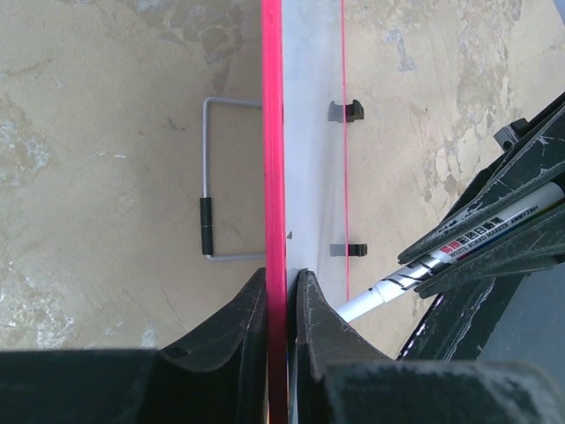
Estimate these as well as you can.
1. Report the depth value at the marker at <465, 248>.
roughly 0.155 m
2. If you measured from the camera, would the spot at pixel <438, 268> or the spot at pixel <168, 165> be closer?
the spot at pixel <438, 268>
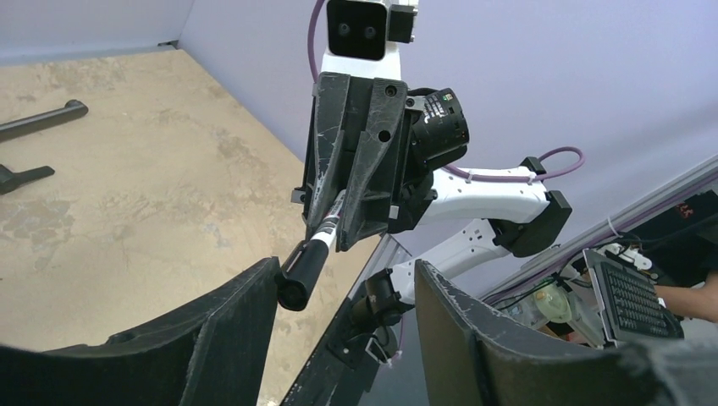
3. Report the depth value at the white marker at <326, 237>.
roughly 0.167 m
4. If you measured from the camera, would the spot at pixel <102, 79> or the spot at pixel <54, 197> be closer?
the spot at pixel <54, 197>
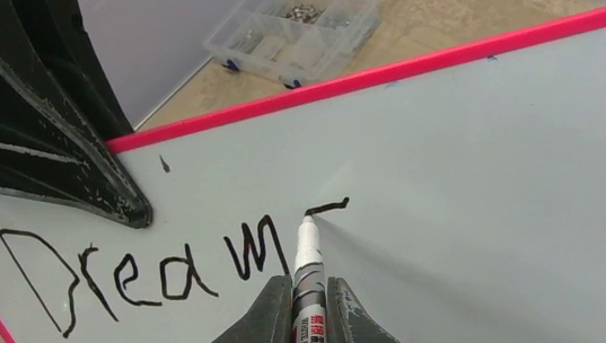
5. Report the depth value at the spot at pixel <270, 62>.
roughly 0.600 m
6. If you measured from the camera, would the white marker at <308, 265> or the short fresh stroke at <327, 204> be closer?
the white marker
